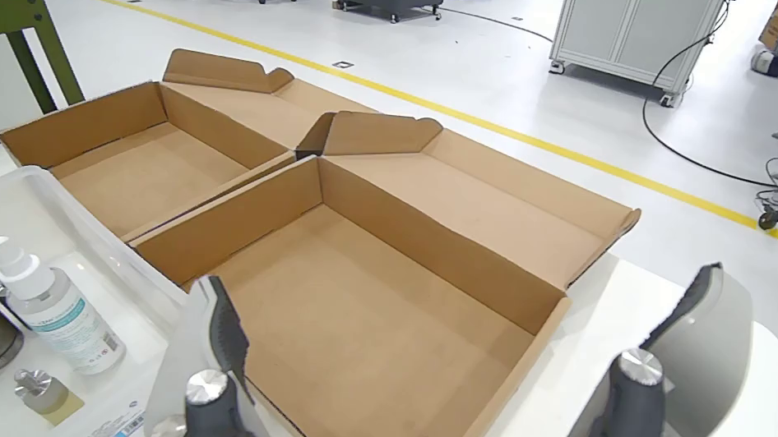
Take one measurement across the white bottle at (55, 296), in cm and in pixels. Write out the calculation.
True size ≈ 4.3 cm
Edges: (27, 325), (71, 281)
Size in pixels = sqrt((71 - 27)^2 + (325 - 281)^2) = 62 px
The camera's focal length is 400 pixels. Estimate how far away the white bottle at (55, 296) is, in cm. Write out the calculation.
Depth = focal length * true size / size in pixels = 400 * 4.3 / 62 = 27.7 cm
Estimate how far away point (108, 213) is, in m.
0.458
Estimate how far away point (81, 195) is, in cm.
47.6
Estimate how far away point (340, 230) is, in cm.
47.0
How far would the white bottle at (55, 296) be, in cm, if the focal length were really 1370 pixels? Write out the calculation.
Depth = focal length * true size / size in pixels = 1370 * 4.3 / 62 = 95.0 cm
